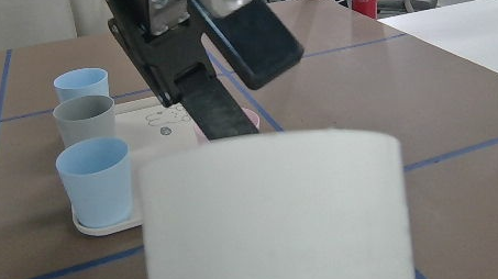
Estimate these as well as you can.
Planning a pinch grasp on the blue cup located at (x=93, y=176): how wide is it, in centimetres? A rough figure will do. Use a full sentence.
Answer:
A grasp on the blue cup located at (x=93, y=176) requires a jaw opening of about 7 cm.
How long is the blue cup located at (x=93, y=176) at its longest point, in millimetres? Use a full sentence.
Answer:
The real-world length of the blue cup located at (x=93, y=176) comes to approximately 96 mm.
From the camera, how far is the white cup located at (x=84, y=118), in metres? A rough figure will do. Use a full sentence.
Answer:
The camera sees the white cup located at (x=84, y=118) at a depth of 0.68 m.
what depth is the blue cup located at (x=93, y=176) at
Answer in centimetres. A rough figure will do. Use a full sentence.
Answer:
The camera is separated from the blue cup located at (x=93, y=176) by 51 cm.
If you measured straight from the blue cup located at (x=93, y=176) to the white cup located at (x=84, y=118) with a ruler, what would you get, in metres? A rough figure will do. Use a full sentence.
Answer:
The direct distance between the blue cup located at (x=93, y=176) and the white cup located at (x=84, y=118) works out to 0.19 m.
